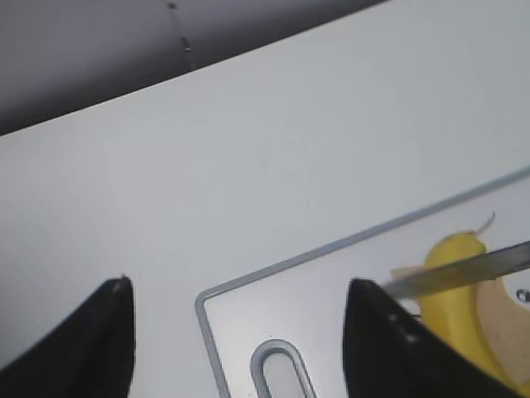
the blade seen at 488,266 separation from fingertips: 348 mm
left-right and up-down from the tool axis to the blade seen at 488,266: 192 mm to the right; 134 mm down
